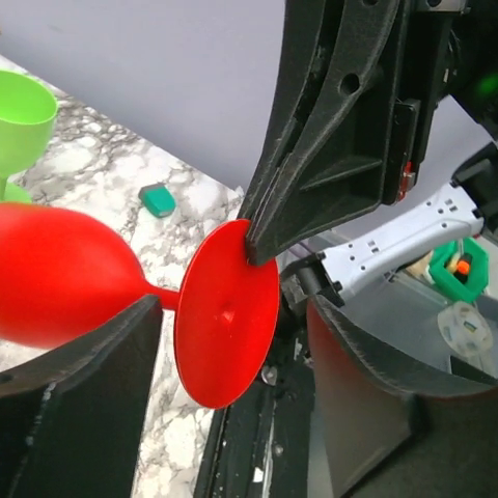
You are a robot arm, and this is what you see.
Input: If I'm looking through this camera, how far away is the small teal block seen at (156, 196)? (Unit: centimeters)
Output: 64.6 centimeters
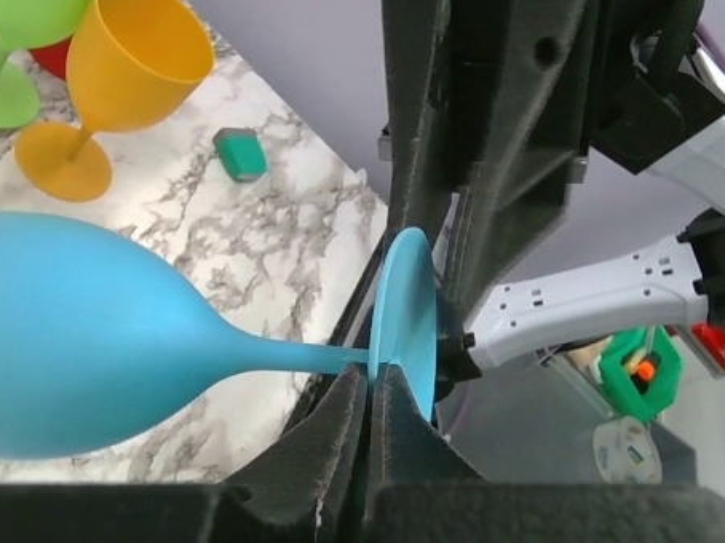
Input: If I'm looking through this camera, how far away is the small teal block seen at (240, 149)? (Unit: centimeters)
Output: 63.9 centimeters
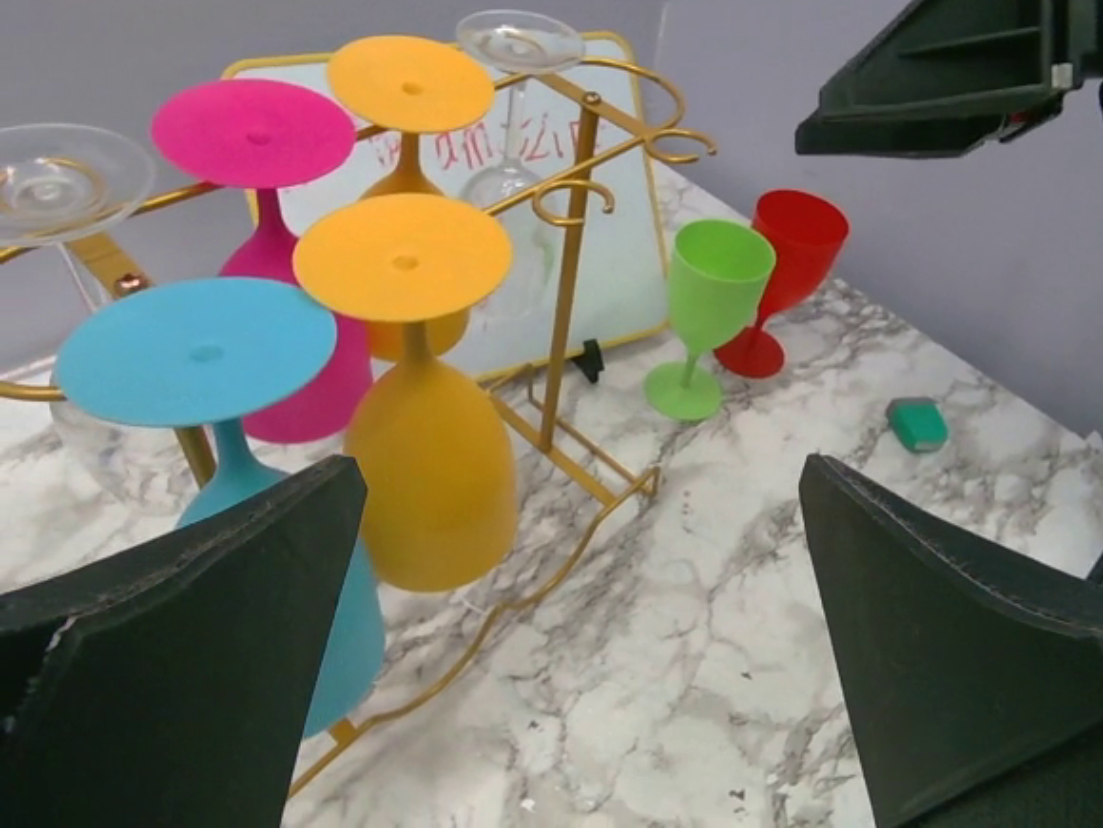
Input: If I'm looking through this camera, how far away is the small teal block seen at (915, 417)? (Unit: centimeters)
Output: 70.5 centimeters
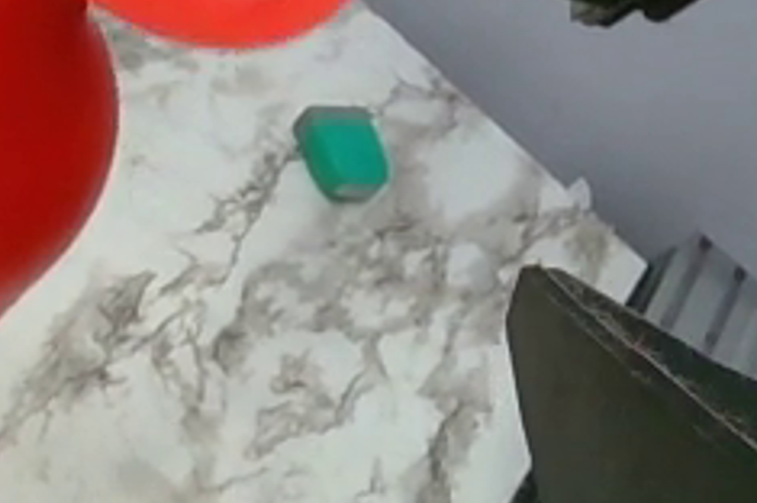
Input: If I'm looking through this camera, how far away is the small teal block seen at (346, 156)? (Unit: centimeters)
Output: 71.1 centimeters
